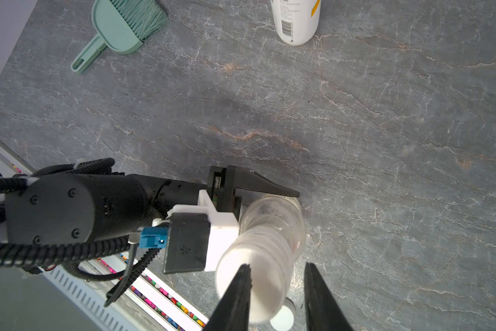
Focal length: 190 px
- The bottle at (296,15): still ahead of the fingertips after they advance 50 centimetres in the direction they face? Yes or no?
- No
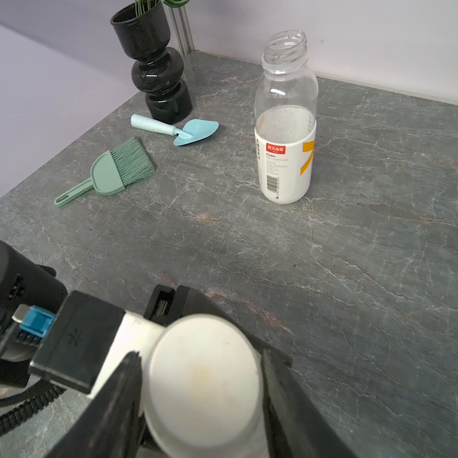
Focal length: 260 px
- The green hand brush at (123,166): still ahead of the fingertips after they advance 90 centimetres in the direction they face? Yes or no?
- No
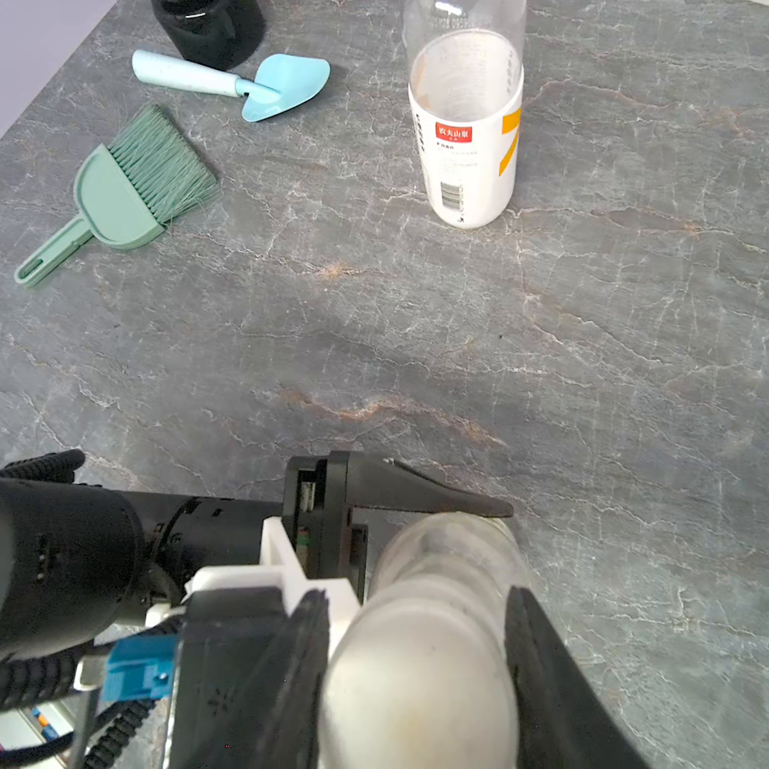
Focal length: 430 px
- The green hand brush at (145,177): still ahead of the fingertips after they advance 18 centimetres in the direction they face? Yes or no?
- Yes
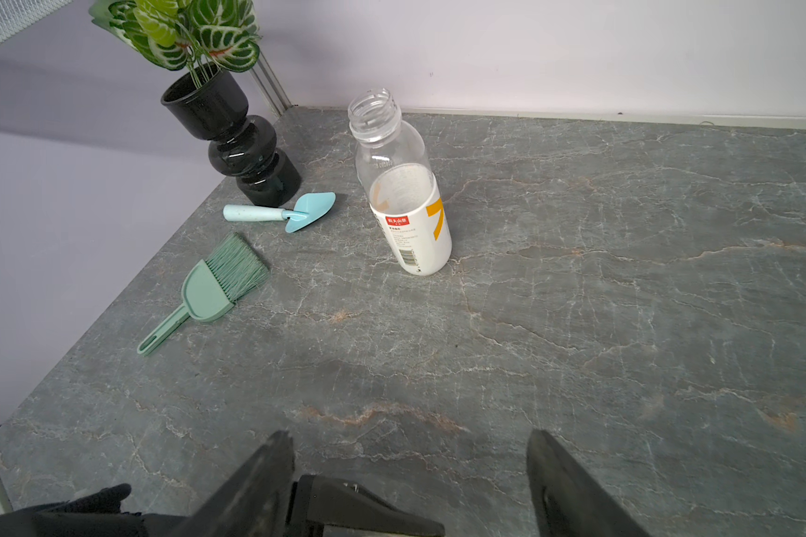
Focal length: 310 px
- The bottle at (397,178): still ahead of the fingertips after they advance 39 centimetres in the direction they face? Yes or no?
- No
